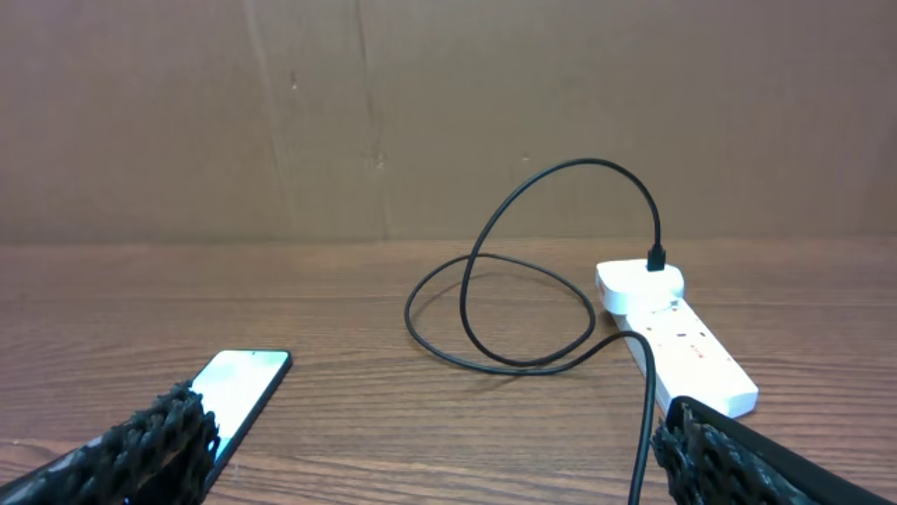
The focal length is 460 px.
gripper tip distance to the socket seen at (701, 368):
30.6cm
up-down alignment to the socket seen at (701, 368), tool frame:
down: 14.5cm
